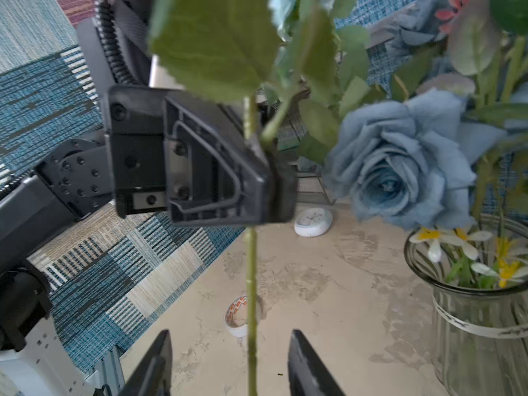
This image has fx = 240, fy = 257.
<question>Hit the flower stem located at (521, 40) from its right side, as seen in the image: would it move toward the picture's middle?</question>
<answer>Yes</answer>
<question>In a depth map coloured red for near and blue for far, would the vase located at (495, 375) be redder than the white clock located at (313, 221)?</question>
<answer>Yes</answer>
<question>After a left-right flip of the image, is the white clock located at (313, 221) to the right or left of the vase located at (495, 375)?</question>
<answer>Right</answer>
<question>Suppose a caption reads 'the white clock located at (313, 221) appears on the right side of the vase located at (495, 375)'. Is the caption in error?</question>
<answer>Yes</answer>
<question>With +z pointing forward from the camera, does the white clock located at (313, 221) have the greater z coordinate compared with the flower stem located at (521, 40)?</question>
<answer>Yes</answer>
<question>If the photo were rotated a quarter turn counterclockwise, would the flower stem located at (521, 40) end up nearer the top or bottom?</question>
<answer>Top</answer>
